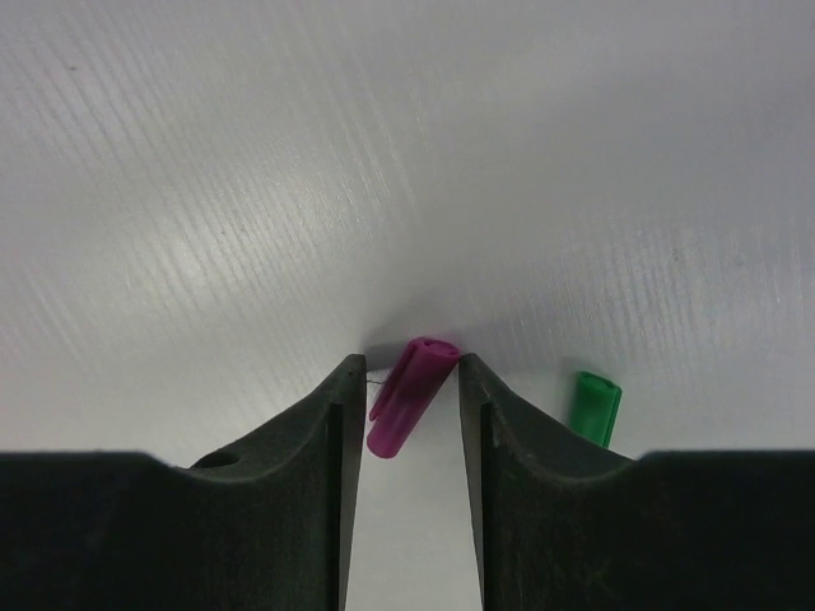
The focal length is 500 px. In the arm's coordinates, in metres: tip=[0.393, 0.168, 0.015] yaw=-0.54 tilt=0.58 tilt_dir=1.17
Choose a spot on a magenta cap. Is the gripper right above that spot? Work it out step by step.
Magenta cap: pixel (428, 359)
Where the gripper would land: (412, 365)
Error right in the image ≈ 0.005 m
Error up in the image ≈ 0.004 m
Image right, in the arm's axes = (cos(yaw), sin(yaw)) = (cos(-0.54), sin(-0.54)) = (0.858, -0.514)
Image up, in the arm's axes = (-sin(yaw), cos(yaw)) = (0.514, 0.858)
Move = error right * image right + error up * image up = 0.005 * (0.858, -0.514) + 0.004 * (0.514, 0.858) = (0.006, 0.001) m
Target = tip + move = (0.393, 0.168) + (0.006, 0.001) = (0.399, 0.169) m
Length of the move = sqrt(0.006^2 + 0.001^2) = 0.006 m
Lined up (within 0.02 m)? 0.006 < 0.02, so yes
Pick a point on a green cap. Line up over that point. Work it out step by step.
Green cap: pixel (595, 401)
Where the gripper would land: (412, 365)
Error right in the image ≈ 0.053 m
Error up in the image ≈ -0.007 m
Image right, in the arm's axes = (cos(yaw), sin(yaw)) = (cos(-0.54), sin(-0.54)) = (0.858, -0.514)
Image up, in the arm's axes = (-sin(yaw), cos(yaw)) = (0.514, 0.858)
Move = error right * image right + error up * image up = 0.053 * (0.858, -0.514) + (-0.007) * (0.514, 0.858) = (0.042, -0.033) m
Target = tip + move = (0.393, 0.168) + (0.042, -0.033) = (0.435, 0.135) m
Length of the move = sqrt(0.042^2 + (-0.033)^2) = 0.053 m
Lined up before moving (within 0.02 m)? 0.053 >= 0.02, so no
